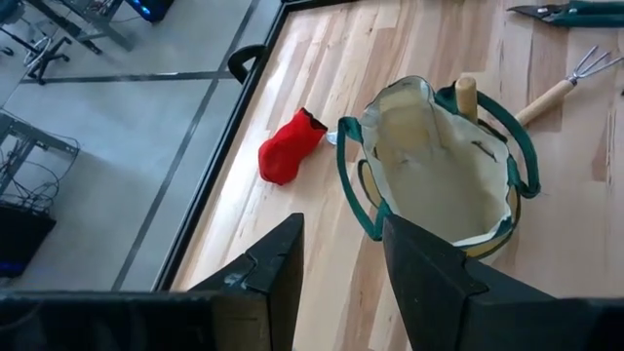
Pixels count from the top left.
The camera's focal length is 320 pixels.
Question: If you numbered the wooden tool handle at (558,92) and the red glove from left to right, which would get number 1: the wooden tool handle or the red glove?
Answer: the red glove

Question: Which way in the image would the red glove need to slide to cover the wooden tool handle, right or left?
Answer: right

Question: If the photo is cropped starting at the upper edge, would the red glove be removed before the wooden tool handle?
Answer: no

